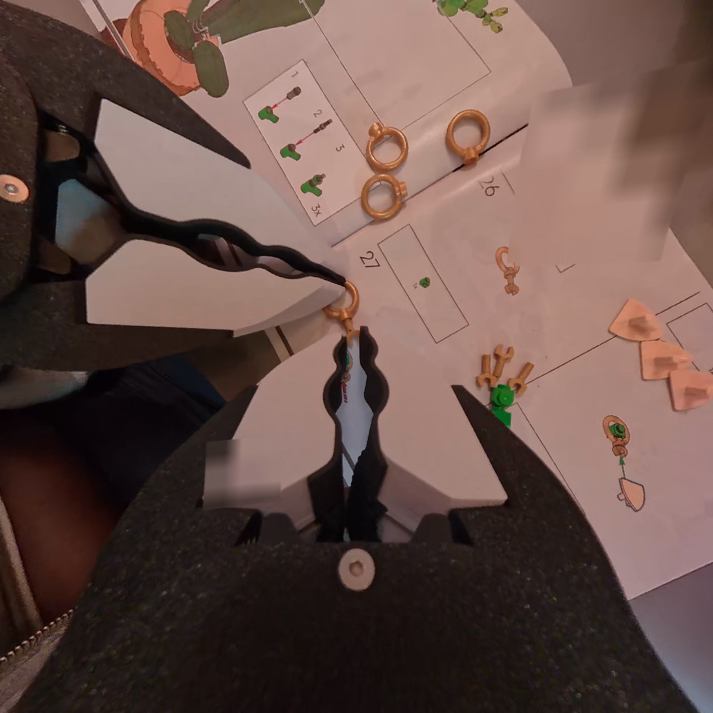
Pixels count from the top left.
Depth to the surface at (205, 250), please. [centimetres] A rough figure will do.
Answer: 15 centimetres.
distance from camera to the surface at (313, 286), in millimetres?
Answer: 126 millimetres.
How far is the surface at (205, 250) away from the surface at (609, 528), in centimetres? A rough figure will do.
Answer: 22 centimetres.
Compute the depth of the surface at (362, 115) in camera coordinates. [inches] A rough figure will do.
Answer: 6 inches.
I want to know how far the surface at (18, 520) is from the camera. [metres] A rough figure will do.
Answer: 0.16 metres.
